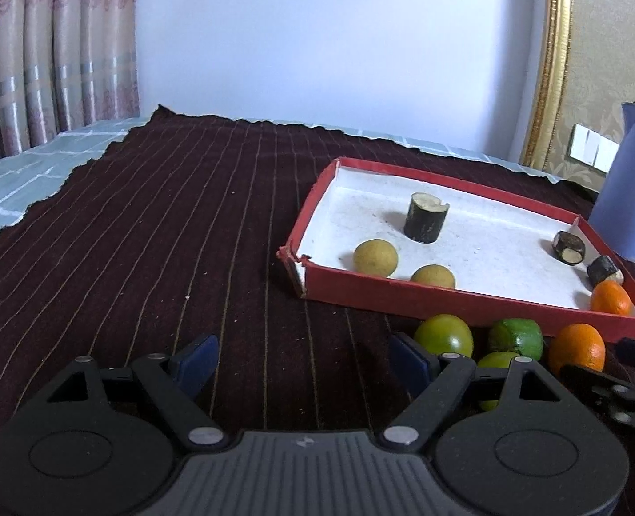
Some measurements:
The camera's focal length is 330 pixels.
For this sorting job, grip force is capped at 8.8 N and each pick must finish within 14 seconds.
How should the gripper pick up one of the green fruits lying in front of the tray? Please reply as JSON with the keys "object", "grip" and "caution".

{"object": "green fruit", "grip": "close gently around its sides", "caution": "it is round and may roll into the fruit beside it"}

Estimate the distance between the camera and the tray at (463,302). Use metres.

About 0.184 m from the camera.

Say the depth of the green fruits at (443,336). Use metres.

It's roughly 0.163 m from the lens.

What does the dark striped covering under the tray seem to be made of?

Woven fabric

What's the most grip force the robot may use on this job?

8.8 N

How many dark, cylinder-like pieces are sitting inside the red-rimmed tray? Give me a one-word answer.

Three

